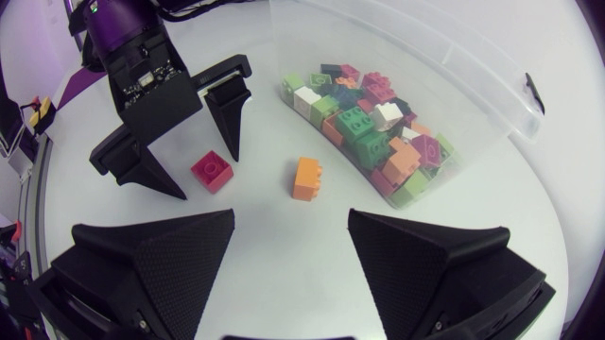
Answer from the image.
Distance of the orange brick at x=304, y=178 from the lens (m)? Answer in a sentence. Along the camera's viewing axis, the orange brick at x=304, y=178 is 0.197 metres out.
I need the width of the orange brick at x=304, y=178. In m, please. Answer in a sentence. The orange brick at x=304, y=178 has a width of 0.023 metres.
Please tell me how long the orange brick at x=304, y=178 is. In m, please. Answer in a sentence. The longest visible dimension of the orange brick at x=304, y=178 is 0.042 metres.
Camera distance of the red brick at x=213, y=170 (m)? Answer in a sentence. In camera coordinates, the red brick at x=213, y=170 has a depth of 0.214 metres.
